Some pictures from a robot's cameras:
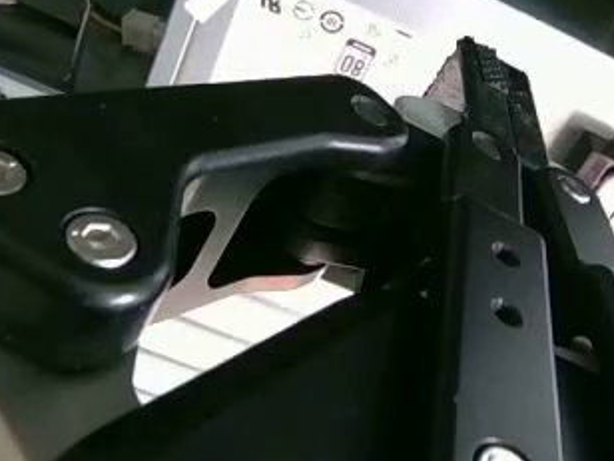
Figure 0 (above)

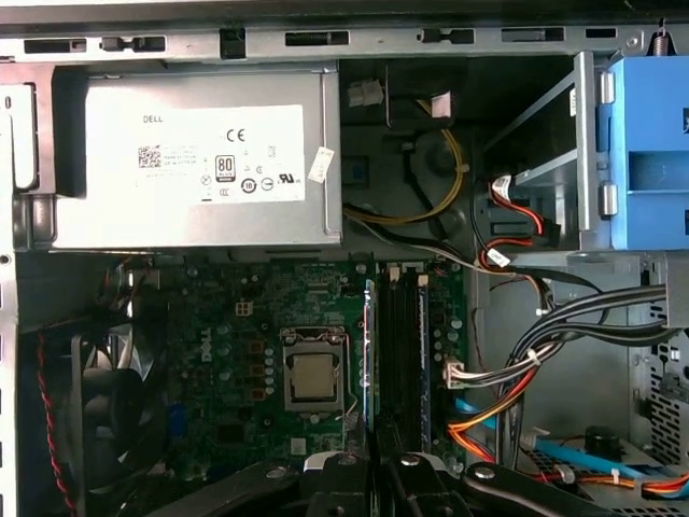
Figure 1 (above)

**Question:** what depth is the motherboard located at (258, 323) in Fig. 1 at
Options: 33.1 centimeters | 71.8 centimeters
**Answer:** 33.1 centimeters

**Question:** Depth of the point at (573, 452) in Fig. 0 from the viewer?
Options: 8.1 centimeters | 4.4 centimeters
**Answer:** 8.1 centimeters

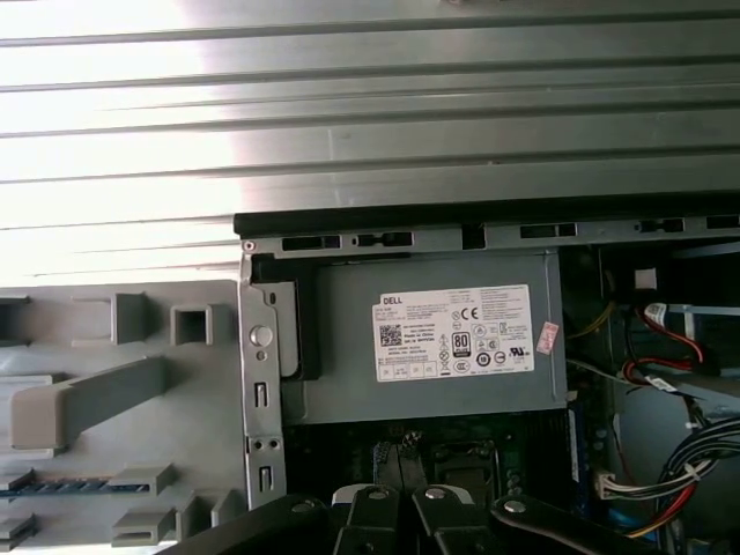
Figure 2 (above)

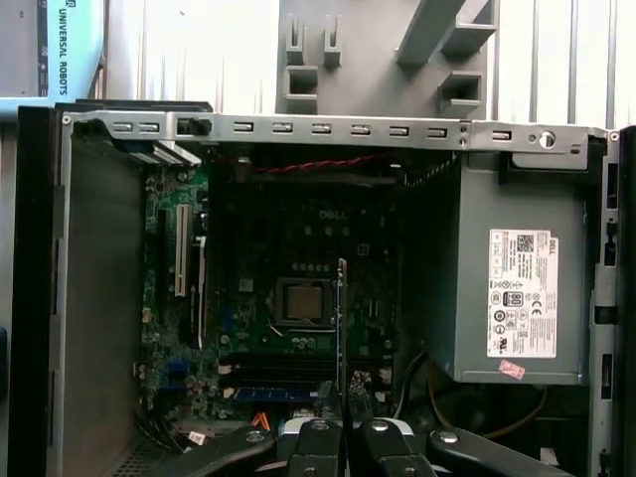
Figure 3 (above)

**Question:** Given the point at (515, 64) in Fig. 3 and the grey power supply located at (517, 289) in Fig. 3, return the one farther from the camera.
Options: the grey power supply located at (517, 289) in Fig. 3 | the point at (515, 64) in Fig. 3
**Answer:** the point at (515, 64) in Fig. 3

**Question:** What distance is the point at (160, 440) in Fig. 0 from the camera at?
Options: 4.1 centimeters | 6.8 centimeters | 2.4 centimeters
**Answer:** 6.8 centimeters

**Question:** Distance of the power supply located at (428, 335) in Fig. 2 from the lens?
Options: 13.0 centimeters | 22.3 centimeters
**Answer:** 22.3 centimeters

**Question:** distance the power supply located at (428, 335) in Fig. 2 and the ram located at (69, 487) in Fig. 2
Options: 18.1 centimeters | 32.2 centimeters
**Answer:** 32.2 centimeters

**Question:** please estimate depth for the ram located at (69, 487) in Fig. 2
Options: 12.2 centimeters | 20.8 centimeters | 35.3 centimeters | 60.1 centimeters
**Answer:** 35.3 centimeters

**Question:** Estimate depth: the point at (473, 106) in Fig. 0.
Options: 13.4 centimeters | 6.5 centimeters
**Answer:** 13.4 centimeters

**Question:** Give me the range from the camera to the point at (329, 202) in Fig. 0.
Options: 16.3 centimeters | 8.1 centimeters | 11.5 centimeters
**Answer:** 11.5 centimeters

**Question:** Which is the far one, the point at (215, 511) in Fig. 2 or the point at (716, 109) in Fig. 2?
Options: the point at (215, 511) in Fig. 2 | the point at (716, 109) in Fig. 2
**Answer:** the point at (716, 109) in Fig. 2

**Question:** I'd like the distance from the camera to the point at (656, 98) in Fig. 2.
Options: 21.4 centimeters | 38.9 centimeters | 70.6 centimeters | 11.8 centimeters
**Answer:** 38.9 centimeters

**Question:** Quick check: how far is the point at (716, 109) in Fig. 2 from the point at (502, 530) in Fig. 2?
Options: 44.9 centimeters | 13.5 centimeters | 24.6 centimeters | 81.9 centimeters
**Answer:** 44.9 centimeters

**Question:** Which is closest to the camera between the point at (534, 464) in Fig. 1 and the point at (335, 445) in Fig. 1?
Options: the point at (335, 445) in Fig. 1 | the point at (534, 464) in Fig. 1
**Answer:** the point at (534, 464) in Fig. 1

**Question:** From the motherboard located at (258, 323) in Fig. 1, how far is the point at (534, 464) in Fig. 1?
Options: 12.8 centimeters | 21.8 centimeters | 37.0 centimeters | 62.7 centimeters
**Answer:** 21.8 centimeters

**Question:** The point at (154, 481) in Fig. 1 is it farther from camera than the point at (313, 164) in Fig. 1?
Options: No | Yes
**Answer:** Yes

